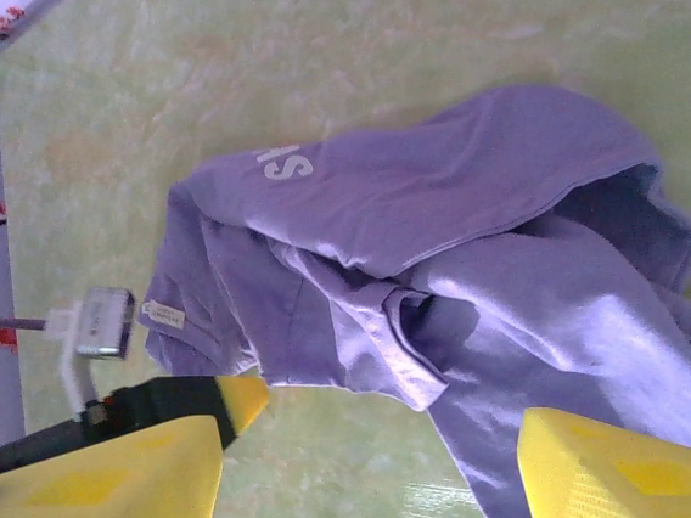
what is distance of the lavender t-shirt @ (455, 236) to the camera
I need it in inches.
It's 9.0 inches away.
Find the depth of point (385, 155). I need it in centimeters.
29.7 centimeters or so.
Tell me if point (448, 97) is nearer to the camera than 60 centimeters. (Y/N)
Y
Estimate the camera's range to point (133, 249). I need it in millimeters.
The camera is 489 millimeters from point (133, 249).
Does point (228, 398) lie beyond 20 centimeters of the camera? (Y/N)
Y
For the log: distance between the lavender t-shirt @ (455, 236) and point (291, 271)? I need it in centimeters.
My estimate is 14.8 centimeters.
